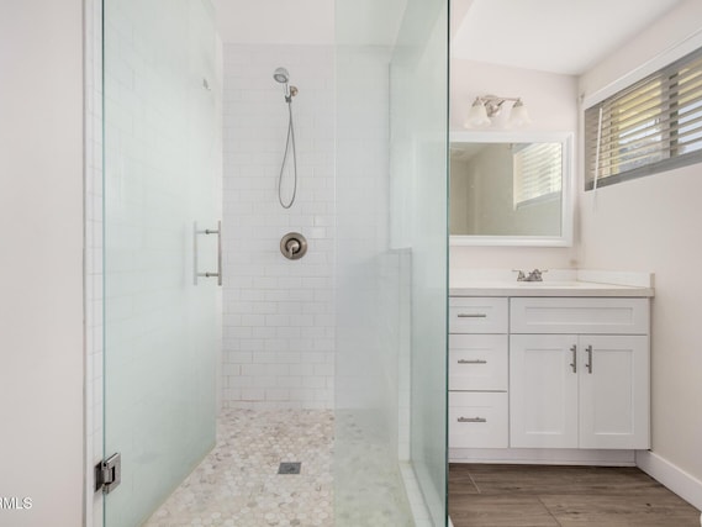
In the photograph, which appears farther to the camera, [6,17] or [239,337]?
[239,337]

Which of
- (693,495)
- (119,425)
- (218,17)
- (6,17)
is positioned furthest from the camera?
(218,17)

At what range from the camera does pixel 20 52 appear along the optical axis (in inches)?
36.9

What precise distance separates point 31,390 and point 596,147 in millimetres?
2826

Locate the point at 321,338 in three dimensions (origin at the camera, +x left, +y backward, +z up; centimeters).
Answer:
(20, -263, -50)

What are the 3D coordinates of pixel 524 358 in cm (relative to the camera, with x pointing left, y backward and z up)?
(-84, -196, -46)

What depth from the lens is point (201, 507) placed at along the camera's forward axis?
1543mm

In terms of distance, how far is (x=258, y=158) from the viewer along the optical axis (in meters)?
2.58

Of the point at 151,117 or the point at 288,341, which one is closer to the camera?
the point at 151,117

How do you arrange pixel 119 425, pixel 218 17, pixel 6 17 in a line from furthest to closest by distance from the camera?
1. pixel 218 17
2. pixel 119 425
3. pixel 6 17

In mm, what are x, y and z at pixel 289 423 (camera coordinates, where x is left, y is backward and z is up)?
(373, -2386, -967)

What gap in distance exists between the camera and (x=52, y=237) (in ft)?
3.45

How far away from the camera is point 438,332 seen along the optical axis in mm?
1141

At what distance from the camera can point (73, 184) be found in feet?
3.74

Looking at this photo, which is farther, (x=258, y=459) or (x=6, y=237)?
(x=258, y=459)

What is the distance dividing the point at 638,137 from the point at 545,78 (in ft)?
2.25

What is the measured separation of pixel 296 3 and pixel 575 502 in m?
2.76

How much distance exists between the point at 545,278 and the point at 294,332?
1.62 m

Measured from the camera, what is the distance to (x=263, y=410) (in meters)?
2.58

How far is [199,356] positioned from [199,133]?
1057 mm

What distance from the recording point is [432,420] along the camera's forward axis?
4.01 feet

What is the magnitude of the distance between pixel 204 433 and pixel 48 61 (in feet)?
5.41

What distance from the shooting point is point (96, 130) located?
4.03 feet
